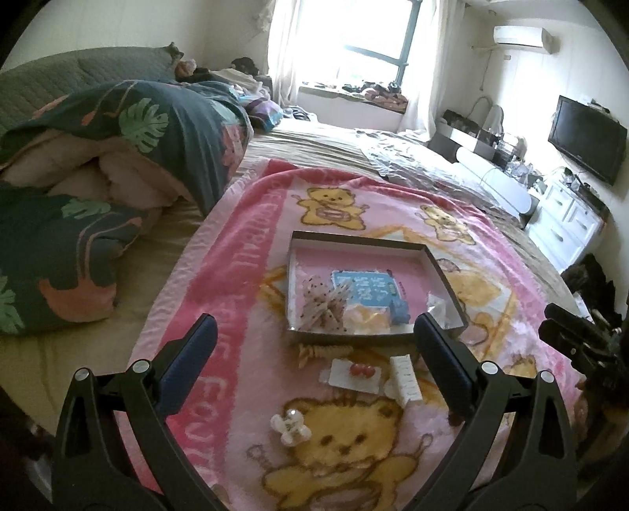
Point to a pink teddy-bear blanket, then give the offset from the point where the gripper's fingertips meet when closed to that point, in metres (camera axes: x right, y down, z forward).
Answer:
(244, 251), offset (-0.133, -0.032, 0.323)

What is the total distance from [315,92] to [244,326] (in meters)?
2.840

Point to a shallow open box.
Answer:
[448, 283]

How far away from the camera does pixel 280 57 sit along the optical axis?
6.573 ft

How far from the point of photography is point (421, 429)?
22.7 cm

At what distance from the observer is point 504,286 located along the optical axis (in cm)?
49.6

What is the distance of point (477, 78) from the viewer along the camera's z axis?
1.953 m

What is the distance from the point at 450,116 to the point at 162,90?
320.5cm

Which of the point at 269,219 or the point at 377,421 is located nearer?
the point at 377,421

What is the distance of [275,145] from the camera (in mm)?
1022

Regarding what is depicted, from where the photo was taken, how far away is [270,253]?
1.519ft

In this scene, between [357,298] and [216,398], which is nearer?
[216,398]

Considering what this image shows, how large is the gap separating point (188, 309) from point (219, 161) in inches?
12.75

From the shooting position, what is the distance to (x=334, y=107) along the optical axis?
8.223 ft

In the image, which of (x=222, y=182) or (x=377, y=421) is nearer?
(x=377, y=421)

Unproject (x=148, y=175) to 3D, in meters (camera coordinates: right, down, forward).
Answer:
(-0.329, -0.149, 0.384)

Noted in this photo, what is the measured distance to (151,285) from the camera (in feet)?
1.185

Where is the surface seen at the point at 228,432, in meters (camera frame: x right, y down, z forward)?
(-0.098, 0.209, 0.207)

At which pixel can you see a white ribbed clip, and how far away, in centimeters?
(407, 379), 25.8 centimeters

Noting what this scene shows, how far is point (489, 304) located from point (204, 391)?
579 millimetres
